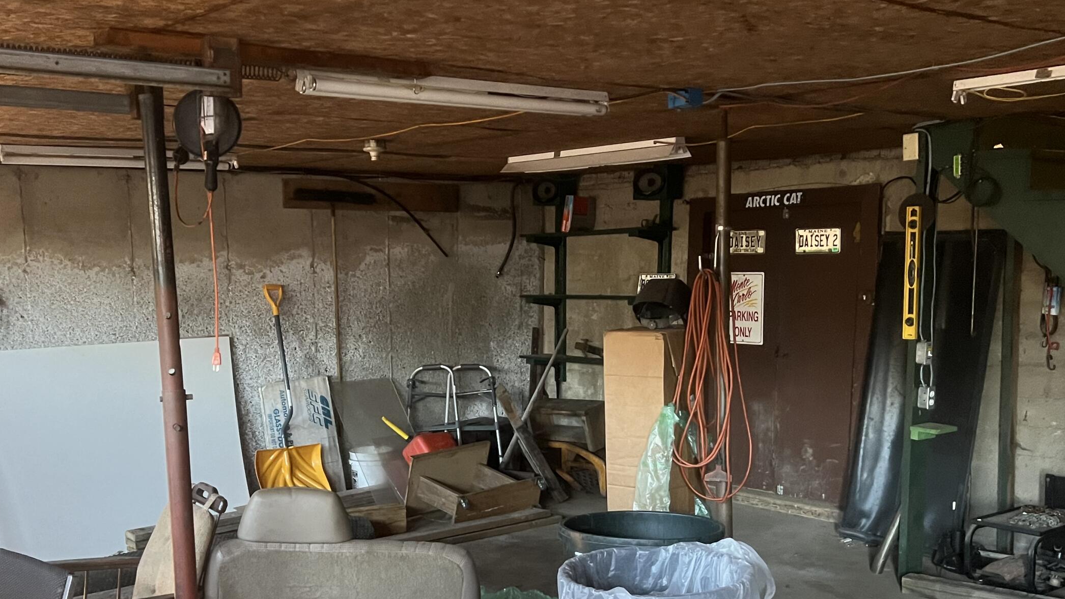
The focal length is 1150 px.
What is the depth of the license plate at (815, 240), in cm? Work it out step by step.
Edge pixels: (795, 241), (841, 240)
Real size ≈ 26.8 cm
Apparent size = √((841 - 795)² + (241 - 240)²) = 46 px
Depth = focal length · real size / apparent size = 1150 · 26.8 / 46 = 670.0 cm
